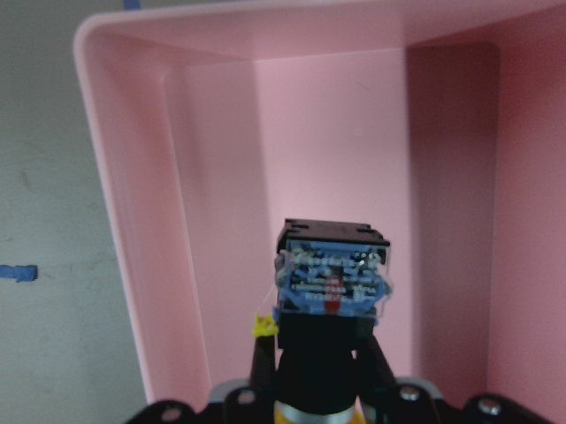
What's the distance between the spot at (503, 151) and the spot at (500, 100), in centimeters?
I'd say 3.3cm.

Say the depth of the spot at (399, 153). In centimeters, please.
It's 27.2cm away.

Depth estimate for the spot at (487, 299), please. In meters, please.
0.300m.

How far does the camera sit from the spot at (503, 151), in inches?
It's 10.7in away.

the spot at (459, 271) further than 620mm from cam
No

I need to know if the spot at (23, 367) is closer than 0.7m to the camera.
Yes

